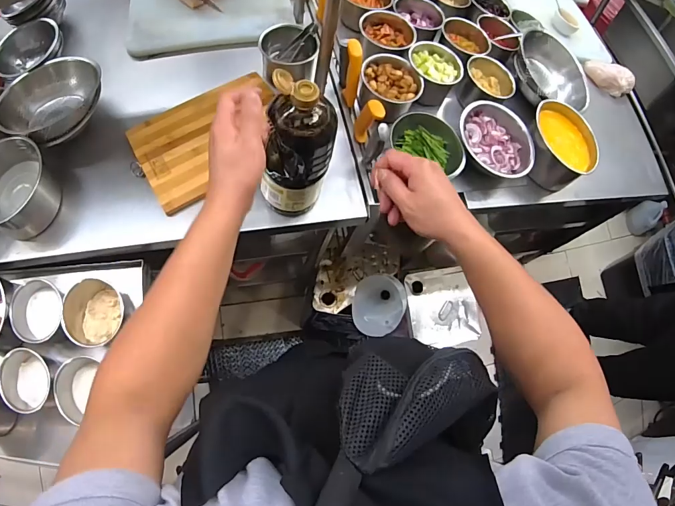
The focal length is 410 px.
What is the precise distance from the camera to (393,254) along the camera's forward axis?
4.156 feet

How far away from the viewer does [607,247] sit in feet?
6.636

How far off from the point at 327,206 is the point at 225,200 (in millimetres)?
394

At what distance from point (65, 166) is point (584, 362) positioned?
0.895m

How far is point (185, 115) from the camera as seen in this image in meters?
0.717

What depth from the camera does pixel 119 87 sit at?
2.625 feet

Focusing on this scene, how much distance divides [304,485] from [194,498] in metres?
0.071

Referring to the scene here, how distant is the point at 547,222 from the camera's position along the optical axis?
176.5 cm

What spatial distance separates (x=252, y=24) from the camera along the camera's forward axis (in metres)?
0.817

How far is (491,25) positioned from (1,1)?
1.152 meters

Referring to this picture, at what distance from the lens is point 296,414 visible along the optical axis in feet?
1.145

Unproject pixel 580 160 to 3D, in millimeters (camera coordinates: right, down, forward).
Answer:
(551, -193, 786)

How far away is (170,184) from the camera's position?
2.183 ft

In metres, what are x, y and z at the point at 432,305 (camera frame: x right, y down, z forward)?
(0.297, 0.159, 1.247)

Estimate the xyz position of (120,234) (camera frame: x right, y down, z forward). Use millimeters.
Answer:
(-392, -33, 675)

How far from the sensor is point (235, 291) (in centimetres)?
150.6

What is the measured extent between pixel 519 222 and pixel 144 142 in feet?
5.124
